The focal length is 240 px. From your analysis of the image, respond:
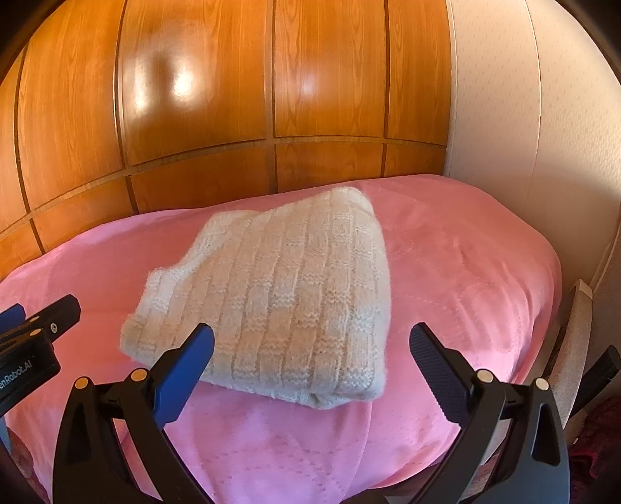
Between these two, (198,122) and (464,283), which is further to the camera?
(198,122)

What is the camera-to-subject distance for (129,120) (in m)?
0.364

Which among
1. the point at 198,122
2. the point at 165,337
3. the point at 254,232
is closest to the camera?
the point at 165,337

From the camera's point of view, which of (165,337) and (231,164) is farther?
(231,164)

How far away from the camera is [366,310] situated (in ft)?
0.493

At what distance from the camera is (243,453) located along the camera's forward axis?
154 millimetres

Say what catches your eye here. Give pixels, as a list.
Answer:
- pale wall [524,116]

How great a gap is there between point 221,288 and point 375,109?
2.179 feet

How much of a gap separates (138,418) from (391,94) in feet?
2.631

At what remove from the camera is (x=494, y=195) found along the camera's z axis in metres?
0.645

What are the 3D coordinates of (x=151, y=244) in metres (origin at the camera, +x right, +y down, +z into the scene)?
(-0.330, -0.027, 0.425)

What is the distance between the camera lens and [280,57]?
0.419 metres

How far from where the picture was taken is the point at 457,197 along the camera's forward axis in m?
0.586

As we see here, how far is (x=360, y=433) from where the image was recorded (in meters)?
0.168

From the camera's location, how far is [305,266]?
0.605ft

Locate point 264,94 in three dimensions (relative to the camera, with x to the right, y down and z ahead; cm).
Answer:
(-10.8, -38.4, 46.7)

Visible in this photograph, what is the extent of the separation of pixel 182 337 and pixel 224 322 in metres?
0.036

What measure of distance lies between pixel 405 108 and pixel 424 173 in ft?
0.903
